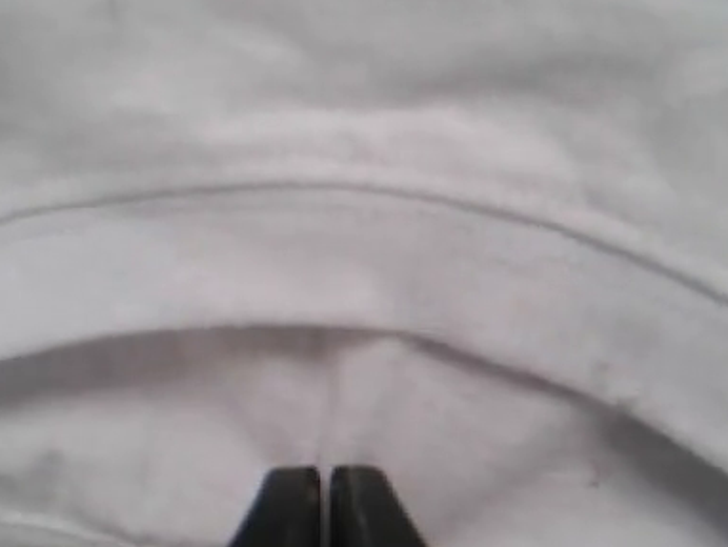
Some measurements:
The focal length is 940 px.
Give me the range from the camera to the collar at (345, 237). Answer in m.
0.119
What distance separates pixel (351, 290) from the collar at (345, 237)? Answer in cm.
0.7
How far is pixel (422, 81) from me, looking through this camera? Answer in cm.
11.6
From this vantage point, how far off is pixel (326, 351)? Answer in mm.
129
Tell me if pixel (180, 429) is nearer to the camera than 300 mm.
yes
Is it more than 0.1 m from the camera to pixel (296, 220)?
yes
